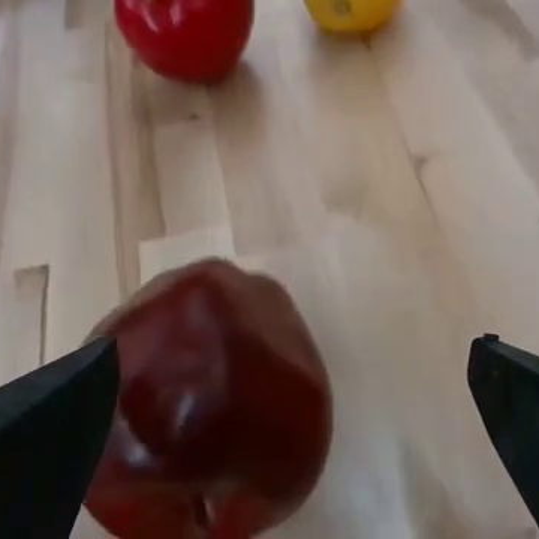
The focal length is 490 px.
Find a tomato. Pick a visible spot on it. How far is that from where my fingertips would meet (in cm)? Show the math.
Where the fingertips would meet: at (297, 358), depth ~ 11.0 cm
Tomato: at (186, 35), depth ~ 23.4 cm
Ahead = object depth - fingertip depth = 23.4 - 11.0 = 12.4 cm
Right of the fingertips ~ -4.2 cm
Down from the fingertips ~ -13.5 cm
Straight-line distance = sqrt(ahead**2 + right**2 + down**2) = sqrt(12.4**2 + (-4.2)**2 + (-13.5)**2) = 18.8 cm
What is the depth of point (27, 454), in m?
0.071
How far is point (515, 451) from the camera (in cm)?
9.1
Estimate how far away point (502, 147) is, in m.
0.224
